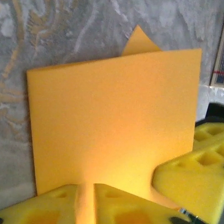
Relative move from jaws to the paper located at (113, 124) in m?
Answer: right: 0.012 meters, up: 0.027 meters, forward: 0.014 meters
